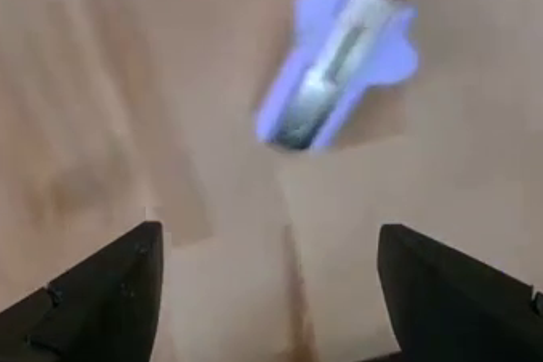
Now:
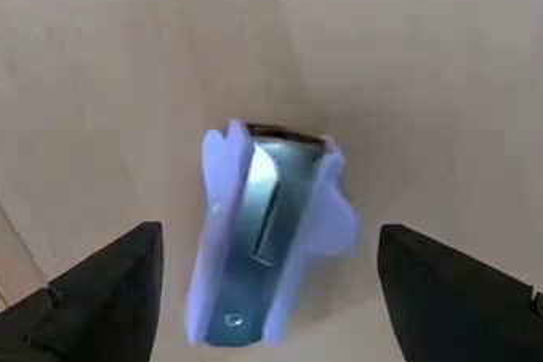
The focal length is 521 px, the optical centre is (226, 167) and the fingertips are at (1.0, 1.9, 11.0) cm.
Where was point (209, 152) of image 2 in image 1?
out of view
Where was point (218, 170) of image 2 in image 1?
[312, 9]
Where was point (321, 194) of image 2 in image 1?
[389, 39]
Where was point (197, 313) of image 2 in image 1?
[268, 119]
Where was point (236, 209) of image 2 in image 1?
[321, 40]
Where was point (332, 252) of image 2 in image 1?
[389, 83]
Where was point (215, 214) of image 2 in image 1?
[300, 44]
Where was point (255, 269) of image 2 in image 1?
[322, 92]
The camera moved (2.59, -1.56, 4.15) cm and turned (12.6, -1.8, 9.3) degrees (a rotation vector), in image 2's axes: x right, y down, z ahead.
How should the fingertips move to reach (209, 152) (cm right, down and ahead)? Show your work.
In image 1: out of view, so can't triangulate
Depth ~ 11.1 cm
Right of the camera = (x - centre x) * depth / focal length = (209 - 226) * 11.1 / 521 = -0.4 cm
Down from the camera = (y - centre y) * depth / focal length = (152 - 167) * 11.1 / 521 = -0.3 cm
From the fingertips = (right, down, depth) - fingertips = (-0.4, -0.3, 11.1) - (1.0, 1.9, 11.0) = (-1.4, -2.2, 0.1) cm
Between the fingers? no
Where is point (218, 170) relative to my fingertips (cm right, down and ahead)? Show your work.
In image 1: (312, 9)
Lens distortion: small
Corrected for the turn = (312, 9) rotated by (-12.6, 1.8, -9.3) degrees = (308, 115)
Parallax in x = 308 - 218 = 90 px
Pixels from centre = 308 - 226 = 82 px
Depth = (focal length * move right - pixels from centre * move ahead) / parallax = (521 * 2.59 - 82 * 4.15) / 90 = (1349.39 - 340.3) / 90 = 1009.09 / 90 = 11.2 cm
Right of the camera = (x - centre x) * depth / focal length = (218 - 226) * 11.2 / 521 = -0.2 cm
Down from the camera = (y - centre y) * depth / focal length = (170 - 167) * 11.2 / 521 = 0.1 cm
From the fingertips = (right, down, depth) - fingertips = (-0.2, 0.1, 11.2) - (1.0, 1.9, 11.0) = (-1.2, -1.8, 0.2) cm
Between the fingers? maybe
